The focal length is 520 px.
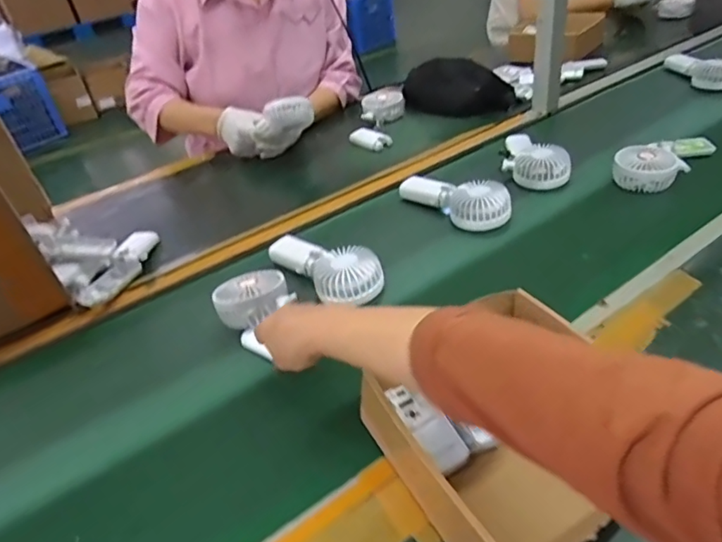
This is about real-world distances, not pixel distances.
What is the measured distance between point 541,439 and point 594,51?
1130mm

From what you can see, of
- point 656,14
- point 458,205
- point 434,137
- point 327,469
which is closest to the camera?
point 327,469

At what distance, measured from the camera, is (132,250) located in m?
0.784

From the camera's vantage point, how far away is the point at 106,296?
710 millimetres

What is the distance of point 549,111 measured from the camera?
99.3 centimetres

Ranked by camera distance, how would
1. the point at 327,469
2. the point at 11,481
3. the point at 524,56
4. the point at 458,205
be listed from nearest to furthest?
the point at 11,481, the point at 327,469, the point at 458,205, the point at 524,56

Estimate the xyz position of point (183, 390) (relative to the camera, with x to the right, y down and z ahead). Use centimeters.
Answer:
(-22.6, 15.2, 68.2)

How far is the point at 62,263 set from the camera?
0.720m

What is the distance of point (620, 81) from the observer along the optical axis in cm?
113.6

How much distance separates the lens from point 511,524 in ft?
1.268

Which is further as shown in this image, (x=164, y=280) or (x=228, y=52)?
(x=228, y=52)

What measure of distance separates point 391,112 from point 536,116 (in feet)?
0.972

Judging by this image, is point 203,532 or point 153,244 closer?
point 203,532

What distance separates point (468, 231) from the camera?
2.512 ft

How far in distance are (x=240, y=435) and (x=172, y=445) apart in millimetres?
81

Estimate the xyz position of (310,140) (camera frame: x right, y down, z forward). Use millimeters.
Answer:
(-102, -265, 1065)

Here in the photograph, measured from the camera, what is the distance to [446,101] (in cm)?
102.4

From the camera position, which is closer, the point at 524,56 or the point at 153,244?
the point at 153,244

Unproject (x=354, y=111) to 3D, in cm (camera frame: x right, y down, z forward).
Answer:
(-1.3, -37.0, 120.9)

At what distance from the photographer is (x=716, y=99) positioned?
99.9 cm

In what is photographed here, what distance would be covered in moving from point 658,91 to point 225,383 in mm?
1043

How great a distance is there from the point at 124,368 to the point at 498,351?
1.733 feet

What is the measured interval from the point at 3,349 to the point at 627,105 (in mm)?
1220
